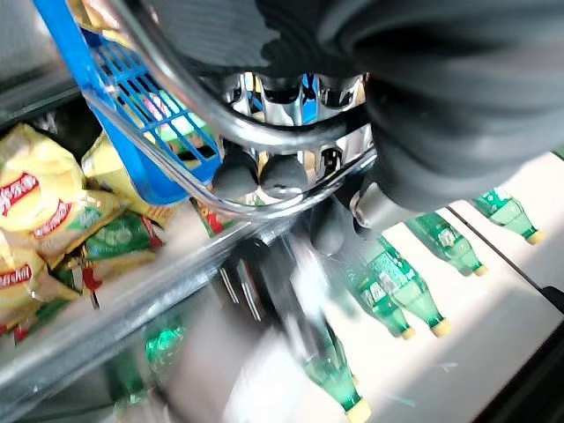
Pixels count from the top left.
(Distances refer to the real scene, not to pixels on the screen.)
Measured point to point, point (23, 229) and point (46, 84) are 8 in apart.
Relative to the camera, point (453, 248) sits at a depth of 21 in.
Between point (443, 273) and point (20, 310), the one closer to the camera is point (20, 310).
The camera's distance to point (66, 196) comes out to 17 in.
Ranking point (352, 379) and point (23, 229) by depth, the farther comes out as point (23, 229).
